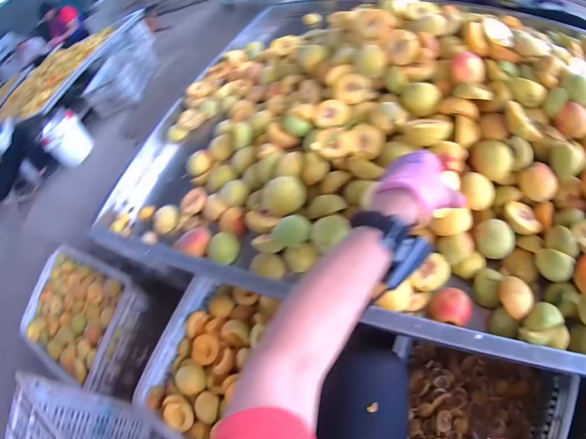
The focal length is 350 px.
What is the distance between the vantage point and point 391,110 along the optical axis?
54.0 centimetres

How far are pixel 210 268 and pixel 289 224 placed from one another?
0.151 metres

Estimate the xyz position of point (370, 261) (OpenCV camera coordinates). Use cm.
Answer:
(7.5, 4.1, 32.9)

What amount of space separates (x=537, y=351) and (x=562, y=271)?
0.122 metres

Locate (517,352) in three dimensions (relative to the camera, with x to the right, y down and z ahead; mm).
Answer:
(281, 163, 345)

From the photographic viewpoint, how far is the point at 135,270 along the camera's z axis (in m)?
1.140

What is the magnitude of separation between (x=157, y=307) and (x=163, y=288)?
0.061 meters

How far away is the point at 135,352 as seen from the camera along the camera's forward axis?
2.840 feet

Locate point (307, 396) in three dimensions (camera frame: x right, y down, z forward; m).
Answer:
(0.010, 0.152, 0.271)

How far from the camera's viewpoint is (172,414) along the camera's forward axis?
62.6 centimetres

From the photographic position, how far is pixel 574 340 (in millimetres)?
350

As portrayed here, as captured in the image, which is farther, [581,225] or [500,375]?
[500,375]

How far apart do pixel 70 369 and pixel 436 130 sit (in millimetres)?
1057

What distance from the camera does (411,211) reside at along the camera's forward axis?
1.136 feet

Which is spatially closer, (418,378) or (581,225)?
(581,225)

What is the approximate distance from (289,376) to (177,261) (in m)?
0.390

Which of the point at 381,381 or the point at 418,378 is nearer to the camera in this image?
the point at 381,381

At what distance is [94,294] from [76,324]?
0.356 feet

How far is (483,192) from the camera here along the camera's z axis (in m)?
0.472

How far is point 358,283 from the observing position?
32.3cm

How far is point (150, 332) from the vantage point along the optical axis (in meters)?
0.910
